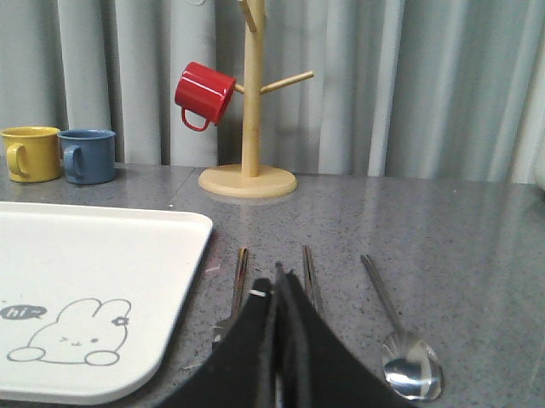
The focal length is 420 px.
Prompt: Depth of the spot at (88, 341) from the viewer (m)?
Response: 0.271 metres

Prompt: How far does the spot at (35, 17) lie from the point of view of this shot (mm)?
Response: 659 millimetres

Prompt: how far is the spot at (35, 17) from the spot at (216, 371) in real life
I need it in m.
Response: 0.753 metres

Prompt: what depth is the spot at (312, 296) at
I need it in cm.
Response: 33.8 centimetres

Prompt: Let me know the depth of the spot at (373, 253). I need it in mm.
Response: 423 millimetres

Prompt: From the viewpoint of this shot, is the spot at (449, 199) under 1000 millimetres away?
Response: yes

